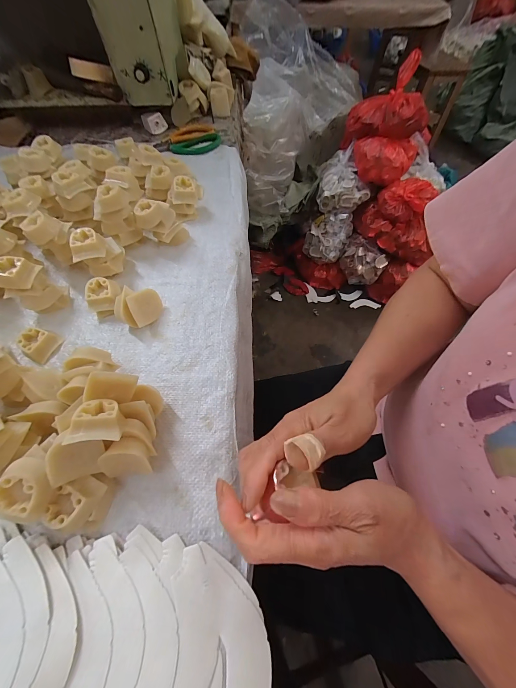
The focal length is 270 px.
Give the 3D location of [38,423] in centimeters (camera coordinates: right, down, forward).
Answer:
(-22.2, 8.0, 27.0)

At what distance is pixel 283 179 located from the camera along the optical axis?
1051 millimetres

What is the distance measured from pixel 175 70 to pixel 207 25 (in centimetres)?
15.5

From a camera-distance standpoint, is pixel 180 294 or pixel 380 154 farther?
pixel 380 154

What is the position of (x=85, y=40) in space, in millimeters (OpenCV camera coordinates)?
(-319, -562, 495)

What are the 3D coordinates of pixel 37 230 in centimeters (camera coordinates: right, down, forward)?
(-26.9, -13.8, 32.6)

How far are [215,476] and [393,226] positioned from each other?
112.9 cm

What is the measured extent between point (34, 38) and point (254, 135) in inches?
22.05

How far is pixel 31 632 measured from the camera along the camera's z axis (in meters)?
0.187

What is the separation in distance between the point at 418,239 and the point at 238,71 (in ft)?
2.725

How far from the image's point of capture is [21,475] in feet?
0.667

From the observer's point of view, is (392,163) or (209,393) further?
(392,163)

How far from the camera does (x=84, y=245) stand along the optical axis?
1.072 ft

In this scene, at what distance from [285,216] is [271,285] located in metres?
0.310

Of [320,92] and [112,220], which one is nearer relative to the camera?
[112,220]

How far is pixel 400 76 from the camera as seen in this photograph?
3.228 ft

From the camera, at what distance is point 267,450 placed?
6.89 inches

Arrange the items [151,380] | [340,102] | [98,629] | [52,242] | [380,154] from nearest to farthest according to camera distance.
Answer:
[98,629]
[151,380]
[52,242]
[380,154]
[340,102]

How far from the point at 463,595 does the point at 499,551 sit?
0.053 m

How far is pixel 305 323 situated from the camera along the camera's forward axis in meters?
1.200

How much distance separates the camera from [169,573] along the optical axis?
217mm

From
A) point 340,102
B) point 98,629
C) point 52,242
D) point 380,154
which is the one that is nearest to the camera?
point 98,629

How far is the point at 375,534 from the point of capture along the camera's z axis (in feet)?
0.484
